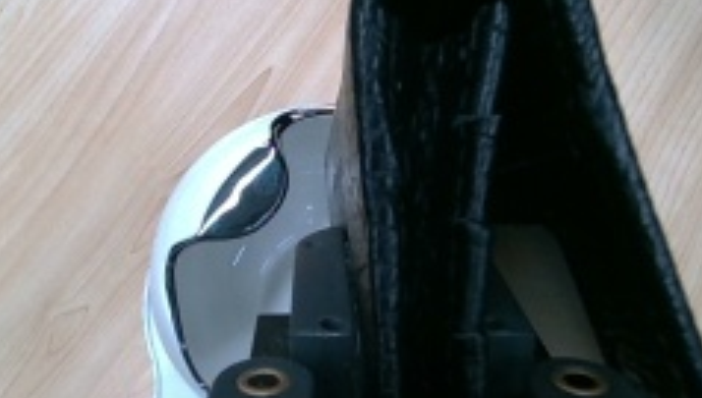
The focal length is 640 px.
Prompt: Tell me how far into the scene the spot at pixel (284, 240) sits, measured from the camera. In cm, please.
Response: 22.4

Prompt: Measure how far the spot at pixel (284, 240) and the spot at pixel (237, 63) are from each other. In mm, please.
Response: 188

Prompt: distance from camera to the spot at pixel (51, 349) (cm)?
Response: 32.6

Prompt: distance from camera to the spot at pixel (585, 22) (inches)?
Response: 3.6

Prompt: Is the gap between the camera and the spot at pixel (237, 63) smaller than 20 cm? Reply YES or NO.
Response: NO

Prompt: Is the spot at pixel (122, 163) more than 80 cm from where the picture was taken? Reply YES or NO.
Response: NO

